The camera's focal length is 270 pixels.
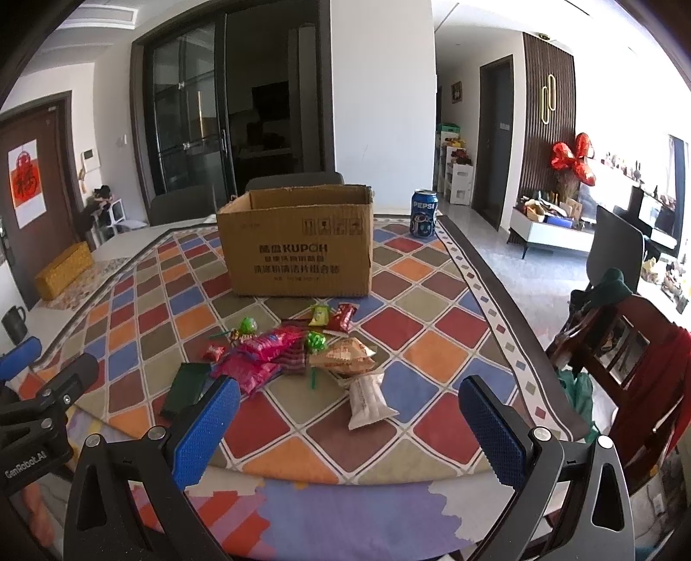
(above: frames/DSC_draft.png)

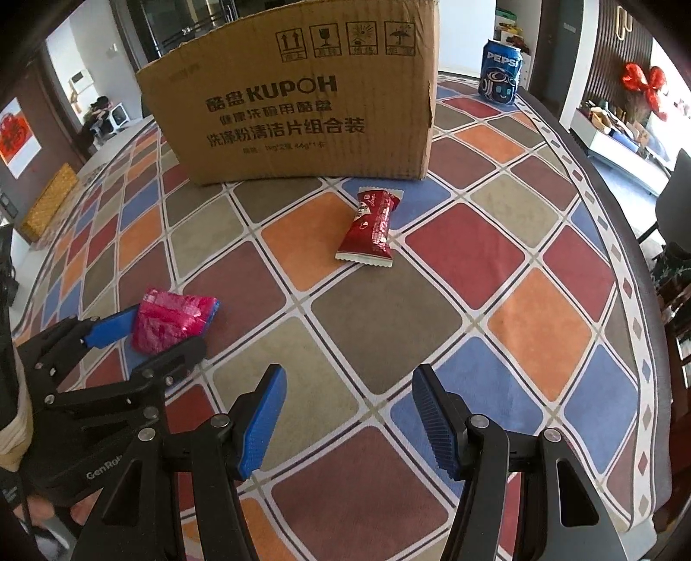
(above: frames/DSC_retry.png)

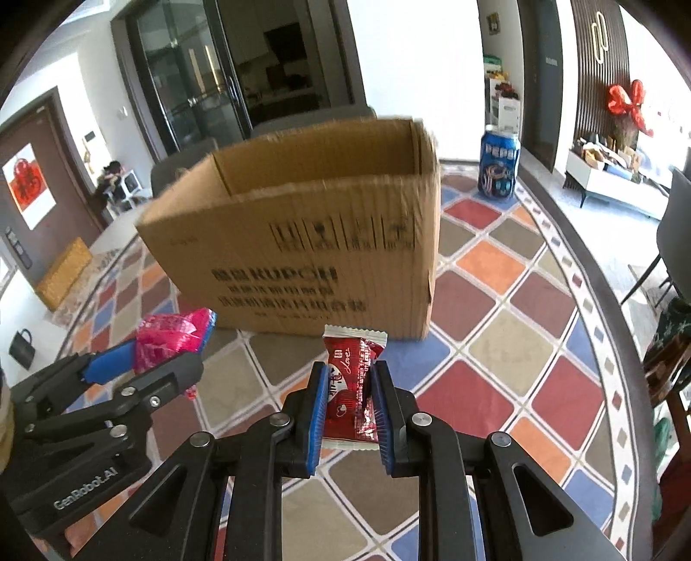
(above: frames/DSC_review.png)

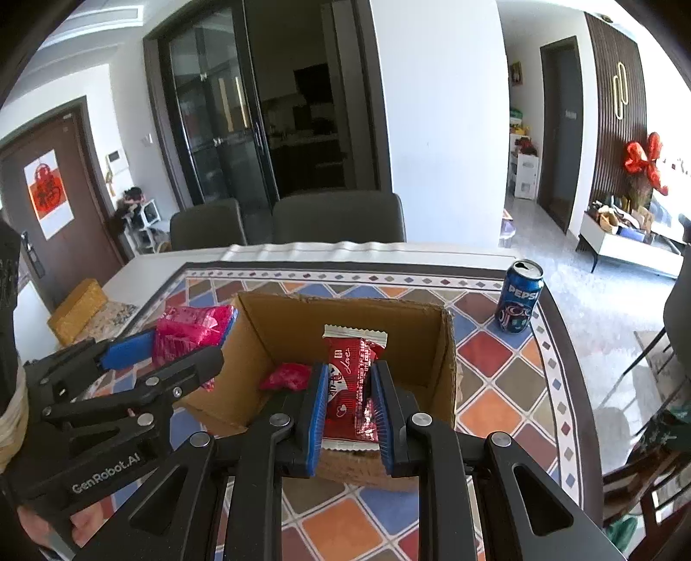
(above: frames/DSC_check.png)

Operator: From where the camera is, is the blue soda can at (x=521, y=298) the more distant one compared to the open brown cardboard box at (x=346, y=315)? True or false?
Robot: True
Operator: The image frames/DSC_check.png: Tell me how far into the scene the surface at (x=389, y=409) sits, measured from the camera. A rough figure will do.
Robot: Approximately 8 centimetres
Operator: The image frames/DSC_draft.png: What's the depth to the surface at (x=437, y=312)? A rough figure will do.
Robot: Approximately 39 centimetres
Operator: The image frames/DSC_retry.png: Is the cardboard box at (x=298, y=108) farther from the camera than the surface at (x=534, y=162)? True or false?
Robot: False
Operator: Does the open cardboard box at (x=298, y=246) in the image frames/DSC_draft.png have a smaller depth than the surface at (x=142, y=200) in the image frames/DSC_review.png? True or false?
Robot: True
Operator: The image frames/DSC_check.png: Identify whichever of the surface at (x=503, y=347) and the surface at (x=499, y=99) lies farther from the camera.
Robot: The surface at (x=499, y=99)
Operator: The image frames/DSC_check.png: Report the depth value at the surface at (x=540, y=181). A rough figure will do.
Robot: Approximately 243 centimetres
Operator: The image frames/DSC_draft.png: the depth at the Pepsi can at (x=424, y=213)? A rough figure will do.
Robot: Approximately 58 centimetres
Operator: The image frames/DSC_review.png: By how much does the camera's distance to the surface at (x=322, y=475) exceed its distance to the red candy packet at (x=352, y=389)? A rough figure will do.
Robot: Approximately 5 centimetres
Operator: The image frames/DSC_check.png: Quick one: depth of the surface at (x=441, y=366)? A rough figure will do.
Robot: Approximately 24 centimetres
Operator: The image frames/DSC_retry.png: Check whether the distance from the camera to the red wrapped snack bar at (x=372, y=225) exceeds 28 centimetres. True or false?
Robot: False
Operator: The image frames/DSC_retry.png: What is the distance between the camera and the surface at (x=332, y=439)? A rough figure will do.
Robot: Approximately 12 centimetres
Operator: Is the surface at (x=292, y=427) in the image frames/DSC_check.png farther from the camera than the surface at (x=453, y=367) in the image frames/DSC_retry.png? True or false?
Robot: False
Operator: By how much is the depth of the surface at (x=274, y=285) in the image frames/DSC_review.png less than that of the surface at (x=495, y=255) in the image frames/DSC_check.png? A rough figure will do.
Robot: 37 centimetres
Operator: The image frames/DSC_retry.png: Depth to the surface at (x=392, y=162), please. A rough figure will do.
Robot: Approximately 18 centimetres
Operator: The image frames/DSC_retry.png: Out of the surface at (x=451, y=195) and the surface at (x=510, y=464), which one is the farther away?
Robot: The surface at (x=451, y=195)
